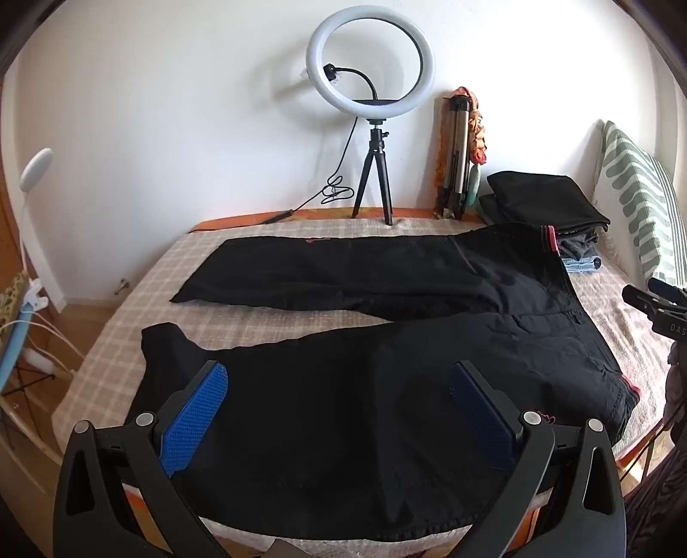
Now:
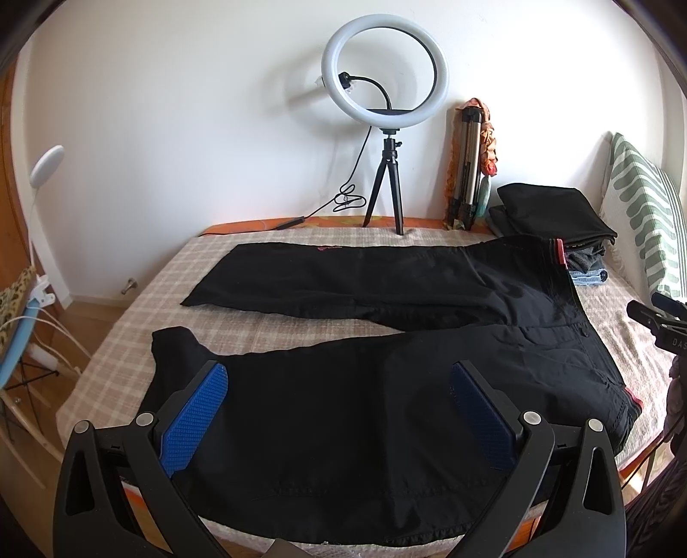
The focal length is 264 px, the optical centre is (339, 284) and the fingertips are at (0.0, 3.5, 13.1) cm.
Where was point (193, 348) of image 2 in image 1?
[181, 344]
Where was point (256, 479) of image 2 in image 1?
[246, 474]
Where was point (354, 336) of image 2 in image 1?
[342, 327]
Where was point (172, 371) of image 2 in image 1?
[163, 368]
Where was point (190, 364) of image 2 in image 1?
[179, 360]
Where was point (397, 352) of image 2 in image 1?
[386, 343]
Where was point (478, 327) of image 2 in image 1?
[469, 316]
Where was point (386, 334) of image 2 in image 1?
[374, 324]
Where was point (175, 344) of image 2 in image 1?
[165, 340]
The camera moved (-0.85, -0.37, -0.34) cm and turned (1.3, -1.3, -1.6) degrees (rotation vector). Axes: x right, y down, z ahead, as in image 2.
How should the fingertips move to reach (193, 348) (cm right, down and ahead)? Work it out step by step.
Match in image 1: (181, 344)
Lens distortion: too large to triangulate
Depth by eye ≈ 25.8 cm
Right of the camera ≈ -16.4 cm
Down from the camera ≈ 7.2 cm
From the fingertips = (right, down, depth) - fingertips = (-16.4, 7.2, 25.8) - (0.0, 3.5, 13.1) = (-16.4, 3.7, 12.7) cm
Between the fingers? no
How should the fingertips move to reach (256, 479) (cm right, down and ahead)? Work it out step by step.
Match in image 1: (246, 474)
Lens distortion: too large to triangulate
Depth by eye ≈ 16.9 cm
Right of the camera ≈ -7.0 cm
Down from the camera ≈ 16.4 cm
From the fingertips = (right, down, depth) - fingertips = (-7.0, 16.4, 16.9) - (0.0, 3.5, 13.1) = (-7.0, 12.9, 3.8) cm
Between the fingers? no
